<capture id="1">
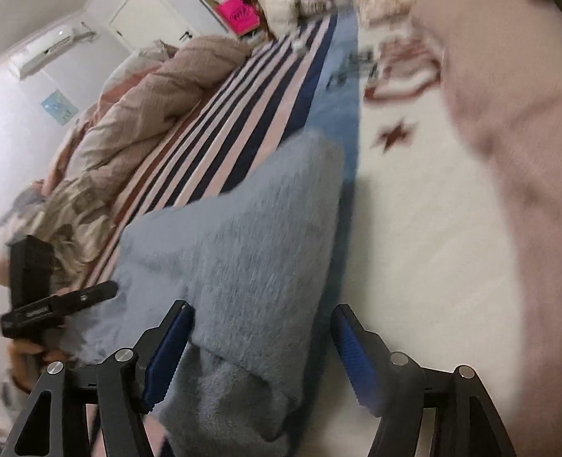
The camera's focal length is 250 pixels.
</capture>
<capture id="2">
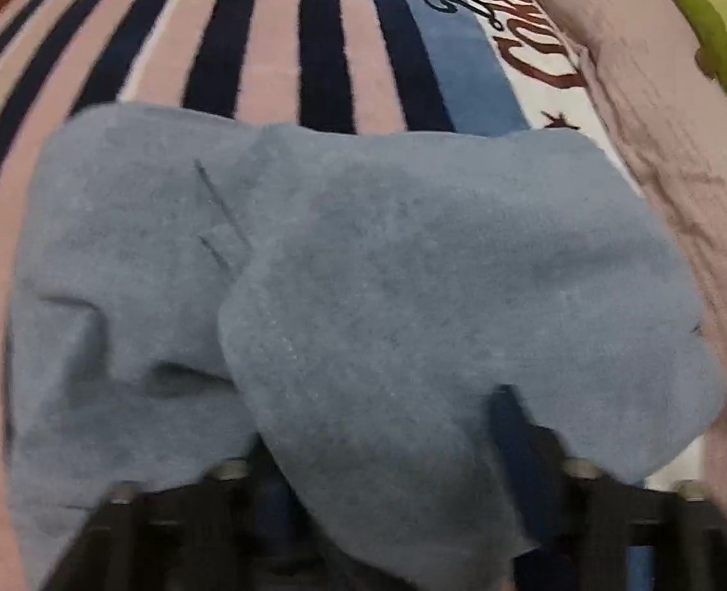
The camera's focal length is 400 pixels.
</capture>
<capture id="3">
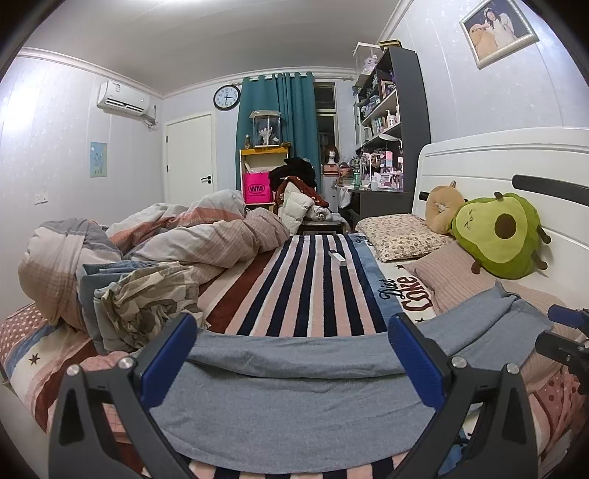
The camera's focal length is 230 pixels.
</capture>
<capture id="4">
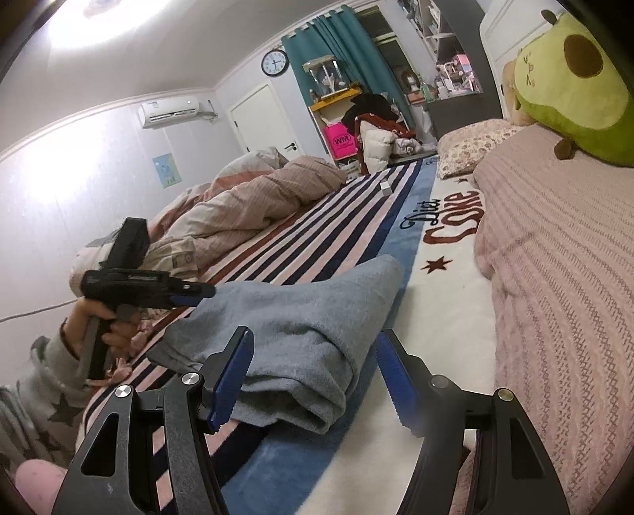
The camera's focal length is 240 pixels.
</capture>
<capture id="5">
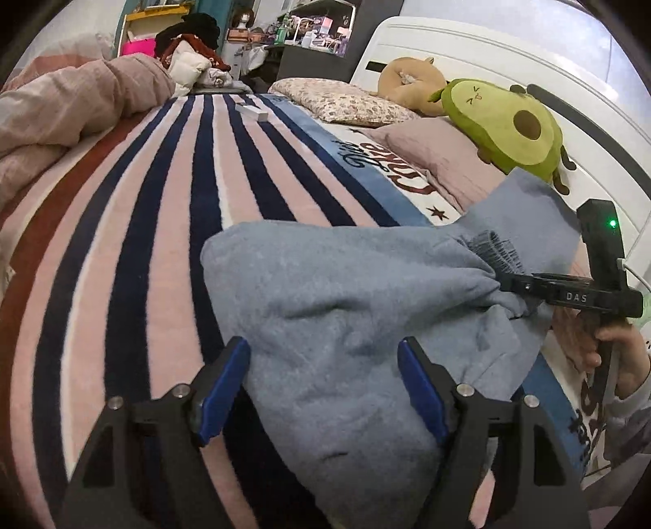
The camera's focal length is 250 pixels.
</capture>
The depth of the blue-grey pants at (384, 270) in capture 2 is 11.2 centimeters.
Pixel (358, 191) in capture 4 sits 87.9 centimeters from the camera.
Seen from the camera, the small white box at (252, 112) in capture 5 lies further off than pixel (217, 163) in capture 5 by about 21.5 centimeters.
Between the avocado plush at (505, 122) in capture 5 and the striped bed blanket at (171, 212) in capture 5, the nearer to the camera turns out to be the striped bed blanket.
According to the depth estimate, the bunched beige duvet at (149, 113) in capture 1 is 61.9 centimeters from the camera.
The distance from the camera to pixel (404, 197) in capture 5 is 35.9 centimeters.
